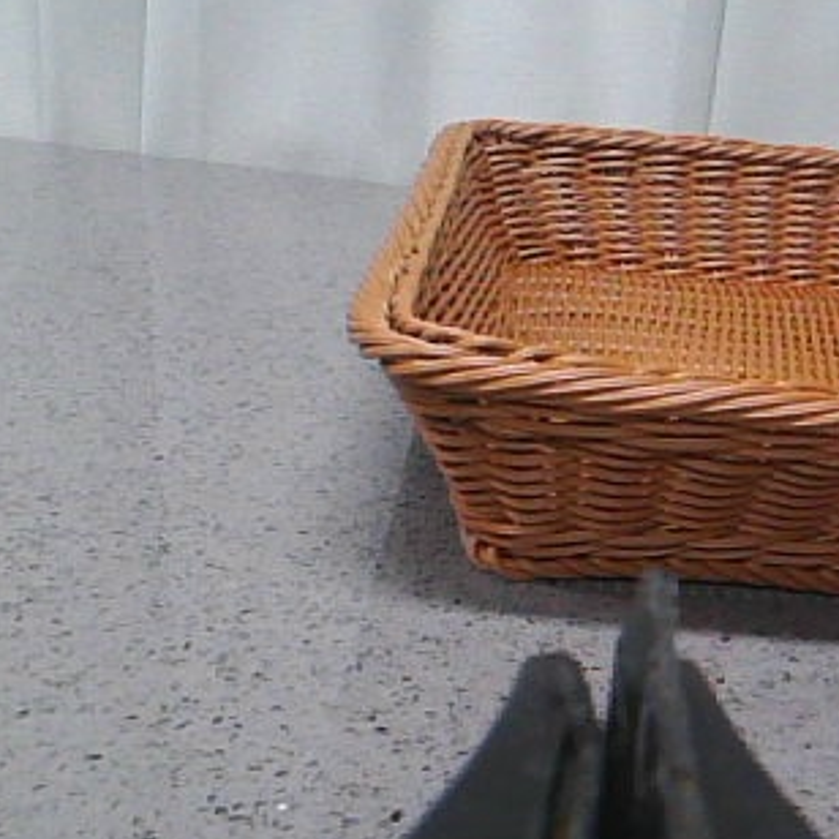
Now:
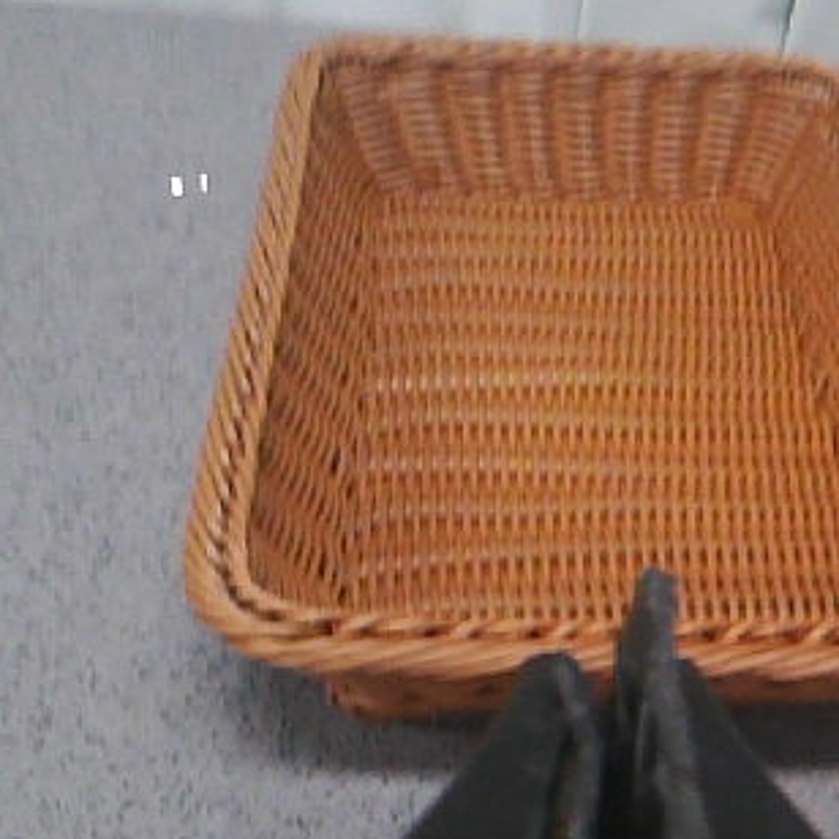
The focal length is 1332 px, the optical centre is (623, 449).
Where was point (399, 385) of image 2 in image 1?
hidden
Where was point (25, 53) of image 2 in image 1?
[184, 186]
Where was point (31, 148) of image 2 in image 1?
[184, 231]
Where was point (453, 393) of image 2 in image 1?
hidden
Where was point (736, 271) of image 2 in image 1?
out of view
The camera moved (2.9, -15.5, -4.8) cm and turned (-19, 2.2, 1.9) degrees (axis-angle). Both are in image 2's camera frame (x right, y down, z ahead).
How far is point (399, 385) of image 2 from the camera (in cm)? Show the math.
Same point in image 1: hidden, so can't triangulate
Depth by eye ≈ 47.3 cm
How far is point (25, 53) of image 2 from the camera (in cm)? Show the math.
Same point in image 1: (184, 186)
Lens distortion: small
Corrected for the turn = (184, 186) rotated by (19, -2.2, -1.9) degrees = (45, -315)
Parallax in y = -315 - 53 = -368 px
Pixels from centre = -315 - 449 = -764 px
Depth = (focal length × move down - pixels from centre × move ahead) / parallax = (1332 × (-15.5) - (-764) × (-4.8)) / (-368) = (-20646 - 3667.2) / (-368) = -24313.2 / (-368) = 66.1 cm
